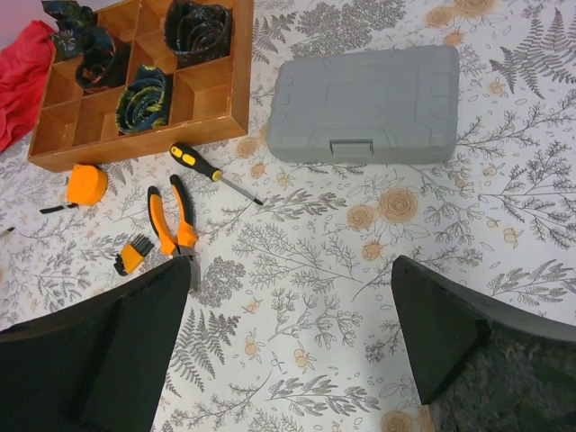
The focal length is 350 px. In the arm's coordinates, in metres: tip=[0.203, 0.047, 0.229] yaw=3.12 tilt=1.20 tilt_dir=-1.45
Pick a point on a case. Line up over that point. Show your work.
Case: pixel (364, 103)
Spot straight below the gripper: (365, 301)
Gap right in the picture ≈ 0.018 m
Gap up in the picture ≈ 0.195 m
Picture right, in the arm's axes = (cos(yaw), sin(yaw)) = (cos(3.12), sin(3.12)) = (-1.000, 0.022)
Picture up, in the arm's axes = (-sin(yaw), cos(yaw)) = (-0.022, -1.000)
Move = gap right × picture right + gap up × picture up = 0.018 × (-1.000, 0.022) + 0.195 × (-0.022, -1.000) = (-0.022, -0.195) m
New position = tip + move = (0.203, 0.047) + (-0.022, -0.195) = (0.181, -0.148) m
Length of the move = √((-0.022)² + (-0.195)²) = 0.196 m
Lined up already (within 0.02 m)? 0.196 ≥ 0.02, so no
